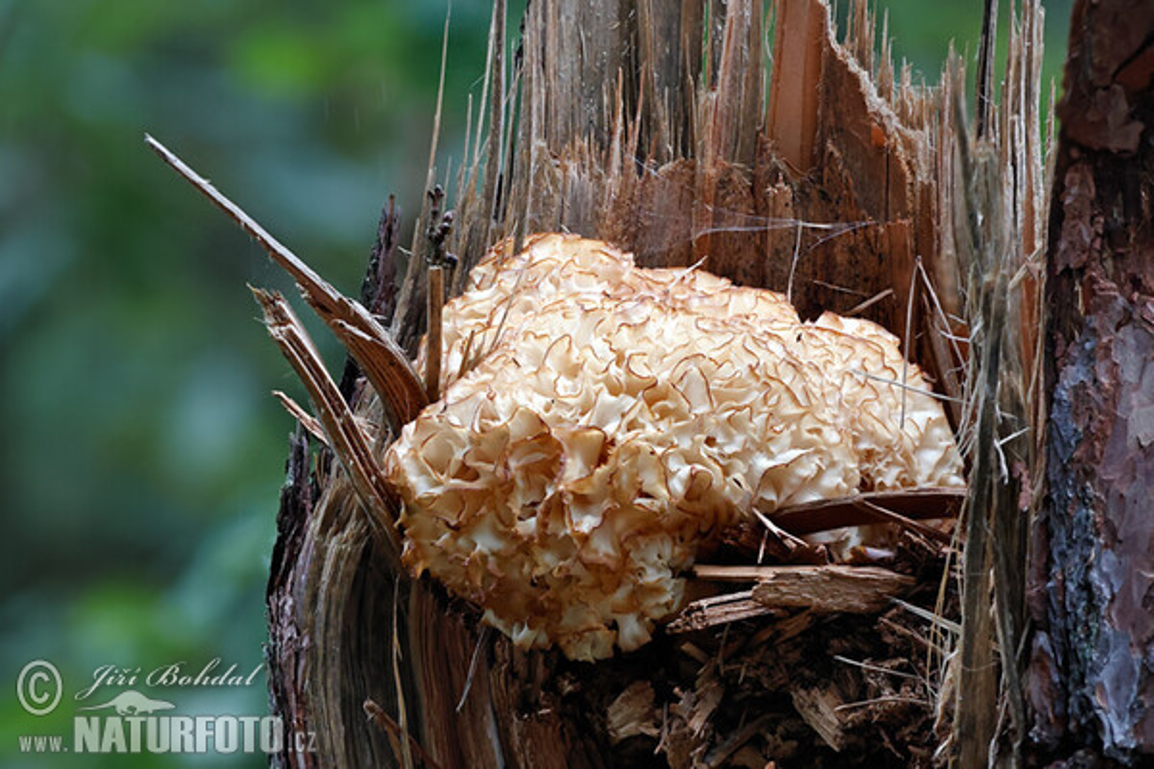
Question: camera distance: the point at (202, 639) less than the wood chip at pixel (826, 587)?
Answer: no

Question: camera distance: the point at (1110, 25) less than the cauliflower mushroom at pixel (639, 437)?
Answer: yes

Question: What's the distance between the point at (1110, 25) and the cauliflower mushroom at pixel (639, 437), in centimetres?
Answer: 25.1 cm

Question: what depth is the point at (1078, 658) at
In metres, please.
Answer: 0.594 m

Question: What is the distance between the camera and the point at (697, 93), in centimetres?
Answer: 96.0 cm

